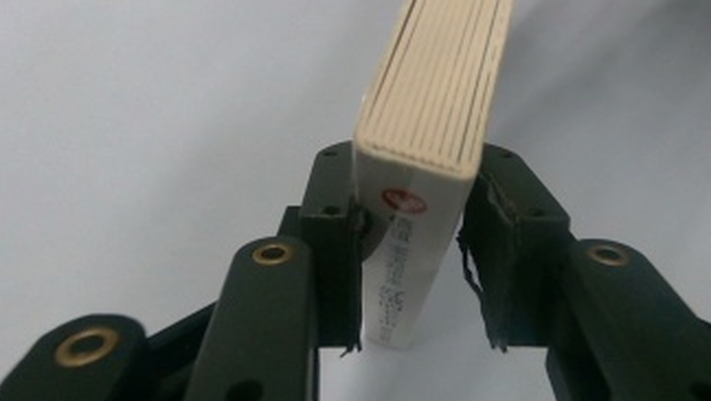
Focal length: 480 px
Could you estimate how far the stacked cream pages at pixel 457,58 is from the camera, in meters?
0.085 m
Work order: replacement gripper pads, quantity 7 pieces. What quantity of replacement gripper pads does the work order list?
7 pieces
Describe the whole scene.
A dark gripper with two jaws is positioned around a small, thick book-like object with cream layered edges and a white side carrying a red mark and some printed text. The background is a plain pale grey surface.
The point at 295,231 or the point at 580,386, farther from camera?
The point at 295,231
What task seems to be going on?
The gripper seems to be grasping or handling a thick book-like object.
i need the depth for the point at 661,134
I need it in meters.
0.207 m
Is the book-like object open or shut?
Shut
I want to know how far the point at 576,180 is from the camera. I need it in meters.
0.199 m
